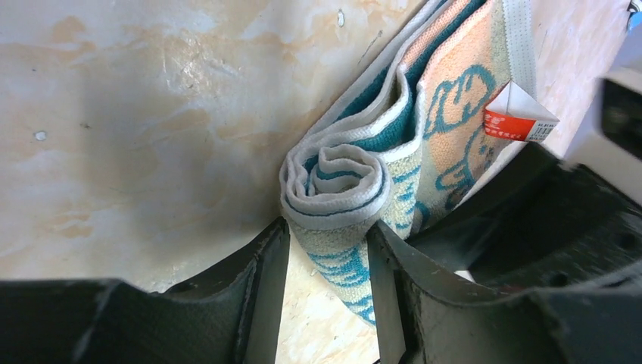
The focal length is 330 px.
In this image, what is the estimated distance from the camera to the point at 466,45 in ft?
0.551

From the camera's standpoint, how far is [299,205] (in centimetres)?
12.3

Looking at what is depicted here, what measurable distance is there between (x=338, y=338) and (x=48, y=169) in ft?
0.731

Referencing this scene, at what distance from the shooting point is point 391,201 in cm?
14.8

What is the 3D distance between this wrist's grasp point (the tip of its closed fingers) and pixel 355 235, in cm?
2.1

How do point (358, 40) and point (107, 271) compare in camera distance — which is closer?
point (107, 271)

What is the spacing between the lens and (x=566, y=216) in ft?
0.574

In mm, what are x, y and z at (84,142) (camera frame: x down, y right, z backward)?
(-10, -64, -86)

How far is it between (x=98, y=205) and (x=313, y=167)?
0.244 feet

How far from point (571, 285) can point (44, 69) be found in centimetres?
20.6

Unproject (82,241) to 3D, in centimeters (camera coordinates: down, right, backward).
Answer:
(1.8, -7.2, -9.6)

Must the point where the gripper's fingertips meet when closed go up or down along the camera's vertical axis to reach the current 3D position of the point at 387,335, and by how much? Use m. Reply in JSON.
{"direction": "down", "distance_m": 0.026}

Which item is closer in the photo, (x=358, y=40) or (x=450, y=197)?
(x=358, y=40)

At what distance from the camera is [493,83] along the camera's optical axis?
196mm

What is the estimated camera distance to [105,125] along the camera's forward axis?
0.087m

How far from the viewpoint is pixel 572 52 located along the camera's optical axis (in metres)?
0.354

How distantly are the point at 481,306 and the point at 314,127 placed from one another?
0.348ft

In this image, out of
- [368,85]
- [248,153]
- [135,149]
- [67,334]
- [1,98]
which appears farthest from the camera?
[368,85]

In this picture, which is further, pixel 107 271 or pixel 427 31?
pixel 427 31

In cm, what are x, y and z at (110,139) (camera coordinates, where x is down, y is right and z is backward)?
(-1.2, -6.0, -9.0)

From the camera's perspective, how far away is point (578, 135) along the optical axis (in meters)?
0.593

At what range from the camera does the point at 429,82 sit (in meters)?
0.160

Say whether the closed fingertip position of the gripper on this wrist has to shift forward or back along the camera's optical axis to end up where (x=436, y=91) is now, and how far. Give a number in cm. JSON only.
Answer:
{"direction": "forward", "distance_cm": 1.9}

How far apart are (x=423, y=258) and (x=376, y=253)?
0.075 ft

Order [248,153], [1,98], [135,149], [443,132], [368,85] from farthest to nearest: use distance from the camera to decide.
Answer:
[443,132], [368,85], [248,153], [135,149], [1,98]

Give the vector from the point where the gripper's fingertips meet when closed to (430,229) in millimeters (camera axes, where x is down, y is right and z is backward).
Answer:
(9, 62, -44)

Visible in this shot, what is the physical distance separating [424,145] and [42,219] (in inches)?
6.57
